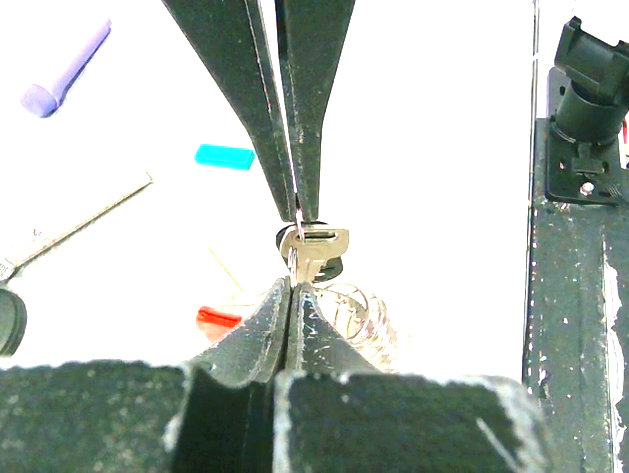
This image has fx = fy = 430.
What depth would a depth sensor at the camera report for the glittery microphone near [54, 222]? 19.4 inches
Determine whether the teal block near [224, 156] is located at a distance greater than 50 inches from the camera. no
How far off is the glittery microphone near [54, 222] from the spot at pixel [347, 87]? 16.0 inches
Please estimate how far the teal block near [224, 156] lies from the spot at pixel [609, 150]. 17.2 inches
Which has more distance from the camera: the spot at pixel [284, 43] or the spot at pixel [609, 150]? the spot at pixel [609, 150]
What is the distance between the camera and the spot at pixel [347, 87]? 22.8 inches
